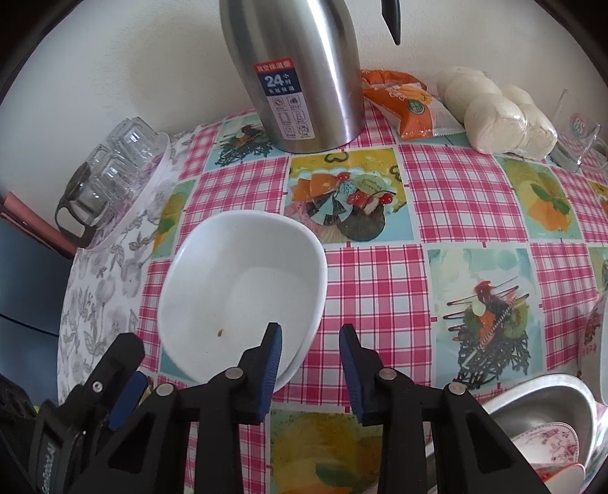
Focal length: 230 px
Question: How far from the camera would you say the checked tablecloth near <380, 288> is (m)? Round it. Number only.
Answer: 0.17

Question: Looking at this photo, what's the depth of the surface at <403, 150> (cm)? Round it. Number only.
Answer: 21

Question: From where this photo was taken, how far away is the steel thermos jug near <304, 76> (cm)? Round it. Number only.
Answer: 15

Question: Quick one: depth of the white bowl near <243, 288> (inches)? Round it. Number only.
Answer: 8

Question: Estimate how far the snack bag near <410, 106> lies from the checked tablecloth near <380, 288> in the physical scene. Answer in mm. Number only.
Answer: 193

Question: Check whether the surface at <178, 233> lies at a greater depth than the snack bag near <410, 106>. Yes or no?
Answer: Yes

